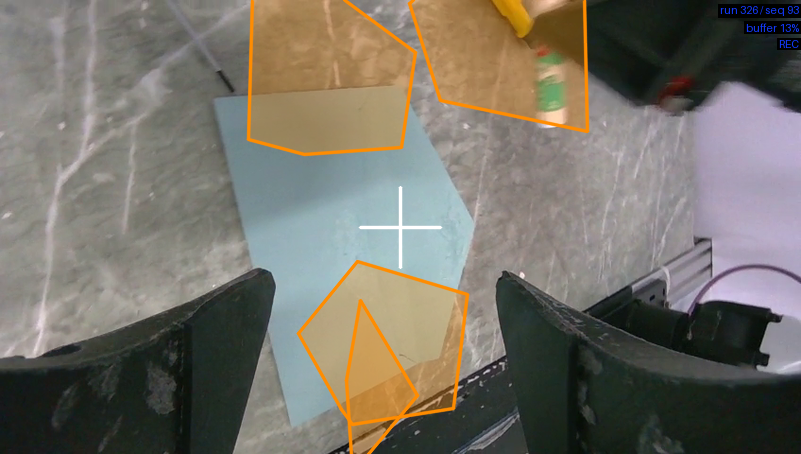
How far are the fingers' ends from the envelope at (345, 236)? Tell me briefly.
Straight-line range from the fingertips to the envelope at (345, 236): 0.144 meters.
